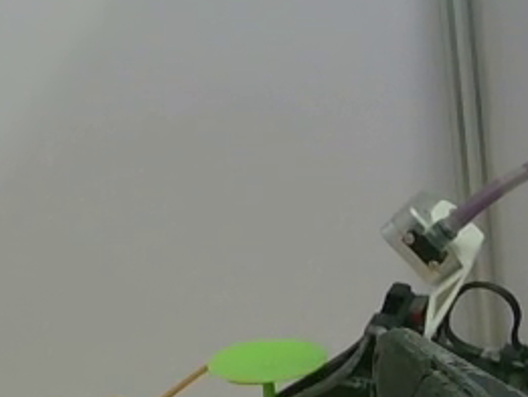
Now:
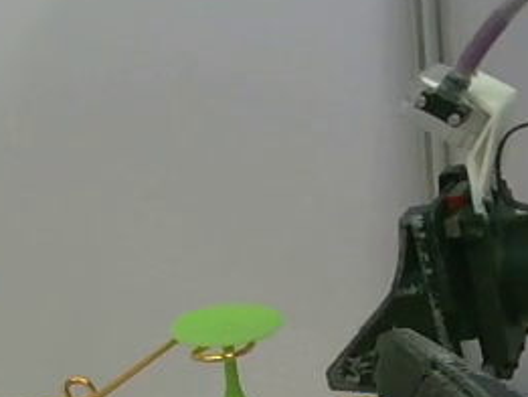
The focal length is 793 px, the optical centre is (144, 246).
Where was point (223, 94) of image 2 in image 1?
[256, 118]
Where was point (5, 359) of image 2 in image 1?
[43, 383]
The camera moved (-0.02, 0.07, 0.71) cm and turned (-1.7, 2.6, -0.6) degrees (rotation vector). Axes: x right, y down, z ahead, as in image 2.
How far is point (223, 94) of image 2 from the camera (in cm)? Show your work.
Match in image 1: (256, 118)
Lens distortion: small
With the camera's turn undone = (256, 118) rotated by (1.7, -2.6, 0.6) degrees = (221, 95)
Parallax in x = 221 - 223 = -2 px, too small to triangulate
Depth by eye ~ 79.4 cm
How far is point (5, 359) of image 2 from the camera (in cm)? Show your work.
Match in image 1: (43, 383)
Lens distortion: small
With the camera's turn undone = (43, 383) rotated by (1.7, -2.6, 0.6) degrees = (5, 358)
Parallax in y = 358 - 359 = -1 px, too small to triangulate
Depth by eye ~ 71.9 cm
